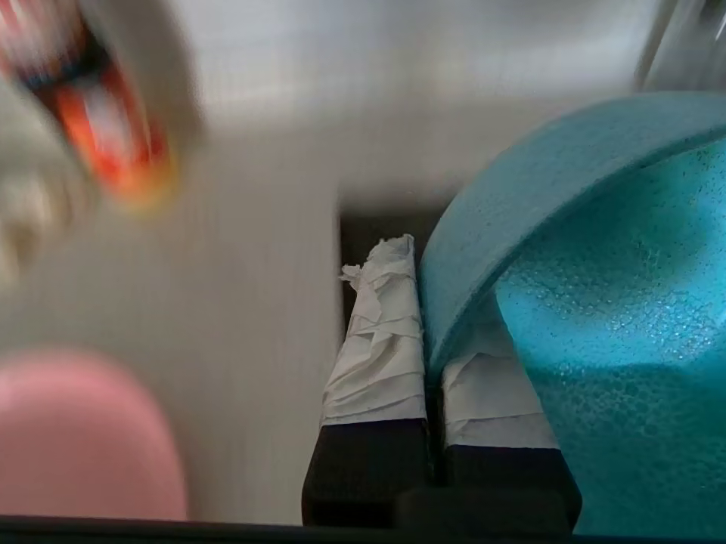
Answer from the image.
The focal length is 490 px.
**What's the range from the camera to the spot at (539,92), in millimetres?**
~395 millimetres

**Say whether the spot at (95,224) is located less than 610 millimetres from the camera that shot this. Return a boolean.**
true

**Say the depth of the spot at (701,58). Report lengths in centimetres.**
~34.4 centimetres

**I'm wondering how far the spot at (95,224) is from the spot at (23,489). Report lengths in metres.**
~0.193 metres

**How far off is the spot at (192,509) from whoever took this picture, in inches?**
~9.8 inches

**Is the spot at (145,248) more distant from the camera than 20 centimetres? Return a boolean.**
true

